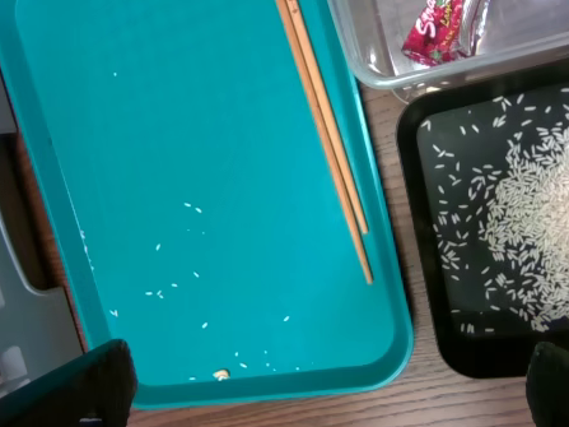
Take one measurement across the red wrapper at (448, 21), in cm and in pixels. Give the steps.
Actual size ≈ 3.9 cm
Opposite edges: (422, 11), (480, 33)
Size in the image = sqrt((480 - 422)^2 + (33 - 11)^2) = 62 px
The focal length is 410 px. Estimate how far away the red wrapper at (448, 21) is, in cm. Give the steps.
Depth = focal length * actual size / size in the image = 410 * 3.9 / 62 = 25.8 cm
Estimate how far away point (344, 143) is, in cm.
30.4
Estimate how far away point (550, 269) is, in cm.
27.7
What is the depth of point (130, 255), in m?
0.373
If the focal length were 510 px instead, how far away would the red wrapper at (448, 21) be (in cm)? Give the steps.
Depth = focal length * actual size / size in the image = 510 * 3.9 / 62 = 32.1 cm
